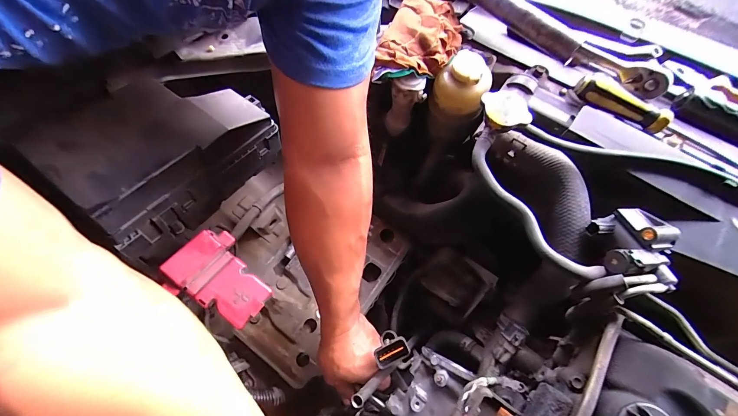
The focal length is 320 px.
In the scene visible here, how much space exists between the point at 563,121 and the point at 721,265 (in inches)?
8.19

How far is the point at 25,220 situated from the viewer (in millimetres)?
185

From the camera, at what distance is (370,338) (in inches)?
16.84

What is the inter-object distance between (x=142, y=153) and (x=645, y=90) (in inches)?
21.89

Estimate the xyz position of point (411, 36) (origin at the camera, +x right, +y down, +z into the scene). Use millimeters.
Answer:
(55, -221, 411)

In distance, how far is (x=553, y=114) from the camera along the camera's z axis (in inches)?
15.27

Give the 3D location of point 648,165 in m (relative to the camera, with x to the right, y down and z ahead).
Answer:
(0.306, -0.047, 0.349)

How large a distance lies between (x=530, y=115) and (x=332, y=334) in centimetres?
34.2

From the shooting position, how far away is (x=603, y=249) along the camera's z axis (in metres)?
0.336

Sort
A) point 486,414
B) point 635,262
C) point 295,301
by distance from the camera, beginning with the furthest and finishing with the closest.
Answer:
point 295,301, point 486,414, point 635,262

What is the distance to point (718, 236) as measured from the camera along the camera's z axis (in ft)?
1.064

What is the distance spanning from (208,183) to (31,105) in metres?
0.183

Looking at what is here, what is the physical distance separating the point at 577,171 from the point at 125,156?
1.588 feet

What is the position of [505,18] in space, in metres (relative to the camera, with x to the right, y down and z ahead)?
(0.180, -0.249, 0.420)

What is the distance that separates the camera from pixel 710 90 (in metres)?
0.424

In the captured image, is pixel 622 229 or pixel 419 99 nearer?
pixel 622 229

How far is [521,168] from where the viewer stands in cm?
38.7

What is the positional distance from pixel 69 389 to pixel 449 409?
0.366 metres

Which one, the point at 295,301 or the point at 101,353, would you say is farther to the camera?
the point at 295,301

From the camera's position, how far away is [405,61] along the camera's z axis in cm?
38.7

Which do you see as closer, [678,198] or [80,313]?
[80,313]

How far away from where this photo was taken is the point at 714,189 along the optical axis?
33.5cm

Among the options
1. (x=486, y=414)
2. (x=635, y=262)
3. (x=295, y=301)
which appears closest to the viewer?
(x=635, y=262)
